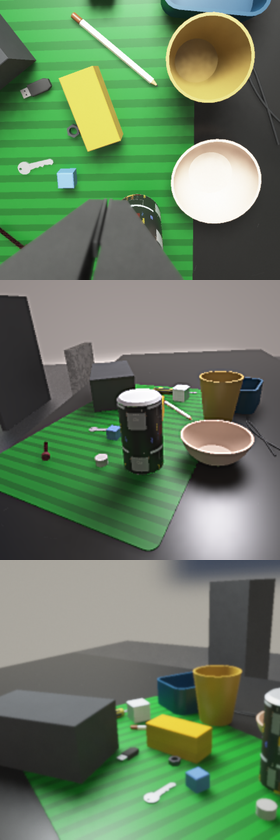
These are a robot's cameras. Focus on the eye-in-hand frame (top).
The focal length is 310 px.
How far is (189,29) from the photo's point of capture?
337 millimetres

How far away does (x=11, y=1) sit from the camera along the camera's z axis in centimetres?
39.7

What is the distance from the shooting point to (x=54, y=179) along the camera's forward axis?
1.474ft

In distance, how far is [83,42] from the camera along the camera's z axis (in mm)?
406

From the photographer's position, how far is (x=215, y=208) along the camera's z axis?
1.407ft

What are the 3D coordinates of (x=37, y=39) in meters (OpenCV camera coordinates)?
(-0.133, -0.130, 0.407)

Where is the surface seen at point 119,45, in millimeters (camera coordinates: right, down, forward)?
(-27, -122, 406)

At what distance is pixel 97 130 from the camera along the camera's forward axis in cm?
38.7

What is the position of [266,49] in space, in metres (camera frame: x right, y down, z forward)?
(0.162, -0.115, 0.404)

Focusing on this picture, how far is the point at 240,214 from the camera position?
0.408m

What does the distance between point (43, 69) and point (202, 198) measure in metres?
0.278

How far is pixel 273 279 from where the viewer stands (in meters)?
0.478

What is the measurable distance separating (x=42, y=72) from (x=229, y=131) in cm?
26.3

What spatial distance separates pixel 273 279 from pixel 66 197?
1.101ft

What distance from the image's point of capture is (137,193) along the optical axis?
17.73 inches
